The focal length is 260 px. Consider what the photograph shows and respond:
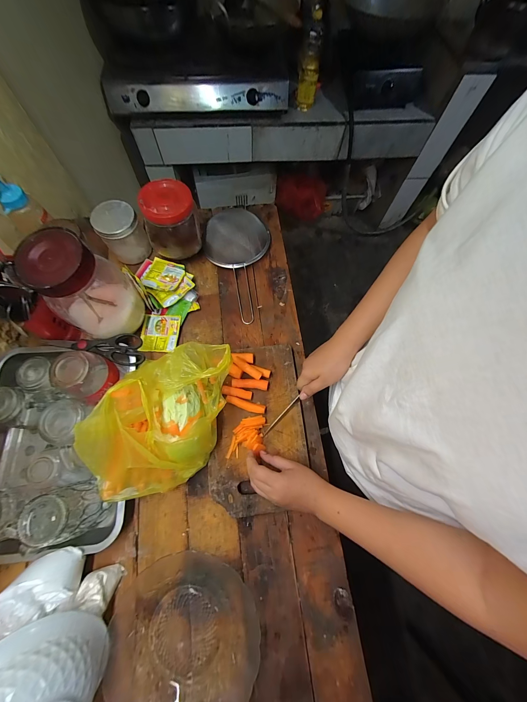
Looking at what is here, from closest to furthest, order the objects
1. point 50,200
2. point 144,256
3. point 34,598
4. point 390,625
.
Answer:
point 34,598, point 144,256, point 50,200, point 390,625

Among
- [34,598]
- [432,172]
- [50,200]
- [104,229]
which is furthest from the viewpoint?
[432,172]

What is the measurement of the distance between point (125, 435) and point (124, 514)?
180 mm

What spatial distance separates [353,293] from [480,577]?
1428 millimetres

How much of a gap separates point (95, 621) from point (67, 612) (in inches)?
1.73

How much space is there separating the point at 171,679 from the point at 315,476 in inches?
13.89

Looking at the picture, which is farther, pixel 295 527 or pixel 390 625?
pixel 390 625

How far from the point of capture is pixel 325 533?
17.37 inches

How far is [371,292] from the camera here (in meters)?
0.397

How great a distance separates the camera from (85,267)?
40.3 cm

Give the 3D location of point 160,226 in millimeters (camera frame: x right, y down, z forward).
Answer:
(-209, -253, 524)

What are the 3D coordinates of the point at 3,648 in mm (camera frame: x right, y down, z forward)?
(-300, 342, 297)

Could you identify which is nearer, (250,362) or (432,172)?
(250,362)

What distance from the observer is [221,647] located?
0.389 metres

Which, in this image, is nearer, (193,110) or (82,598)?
(82,598)

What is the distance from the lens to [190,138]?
107.7 cm

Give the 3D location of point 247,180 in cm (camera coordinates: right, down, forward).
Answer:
(-8.9, -94.3, 142.8)

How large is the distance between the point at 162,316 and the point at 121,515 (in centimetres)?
37.1

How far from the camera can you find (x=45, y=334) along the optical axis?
0.495 meters

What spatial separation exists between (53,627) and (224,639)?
23.4cm

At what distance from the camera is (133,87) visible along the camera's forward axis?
924 mm

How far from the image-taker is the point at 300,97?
1.067m

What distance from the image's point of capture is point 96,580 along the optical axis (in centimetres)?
38.8
